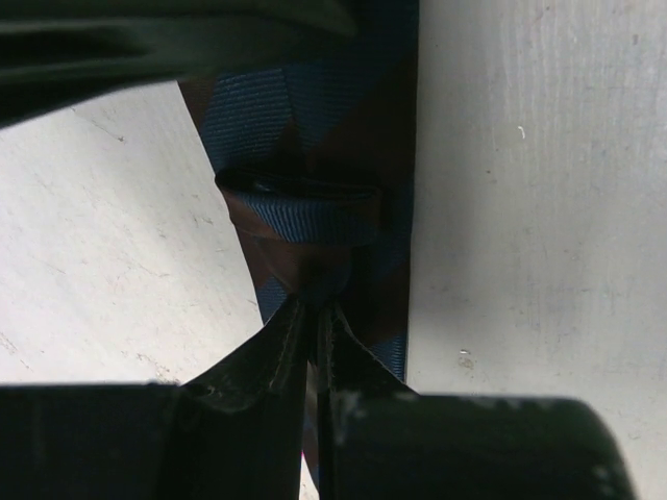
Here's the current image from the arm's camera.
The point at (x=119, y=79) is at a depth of 77 mm.
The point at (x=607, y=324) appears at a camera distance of 117 mm.
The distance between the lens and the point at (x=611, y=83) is 85 mm.
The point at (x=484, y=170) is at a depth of 104 mm.
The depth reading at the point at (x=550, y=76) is 88 mm.
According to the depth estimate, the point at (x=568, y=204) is 102 mm from the camera.
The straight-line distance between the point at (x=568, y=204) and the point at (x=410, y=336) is 66 mm.
